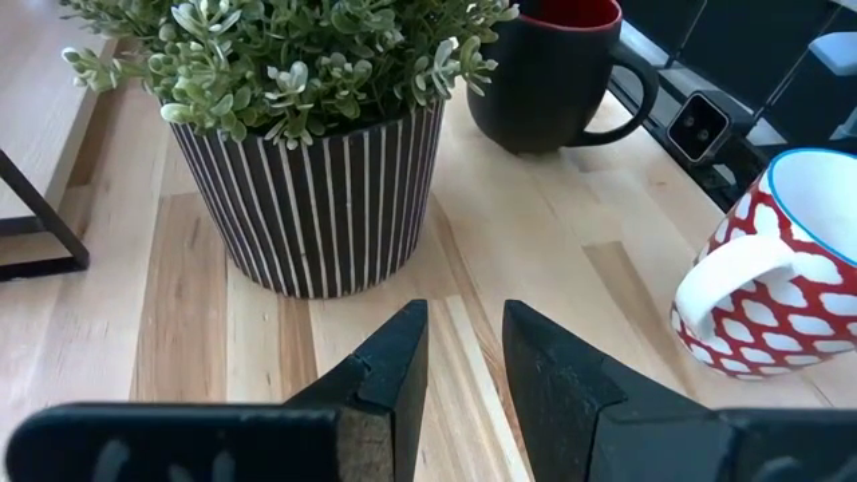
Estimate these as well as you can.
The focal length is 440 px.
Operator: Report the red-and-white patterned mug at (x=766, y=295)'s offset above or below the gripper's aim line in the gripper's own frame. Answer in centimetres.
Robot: The TCP, moving up or down in the gripper's own frame to center on the red-and-white patterned mug at (x=766, y=295), needs to go 3.1 centimeters down.
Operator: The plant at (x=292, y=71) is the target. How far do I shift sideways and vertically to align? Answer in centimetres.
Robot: I'd say 5.3 centimeters to the left and 6.0 centimeters up.
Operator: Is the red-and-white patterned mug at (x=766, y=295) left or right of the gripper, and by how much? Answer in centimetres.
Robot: About 14.0 centimeters to the right, I think.
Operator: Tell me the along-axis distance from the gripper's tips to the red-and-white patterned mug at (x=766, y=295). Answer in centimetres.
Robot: Close to 7.7 centimeters.
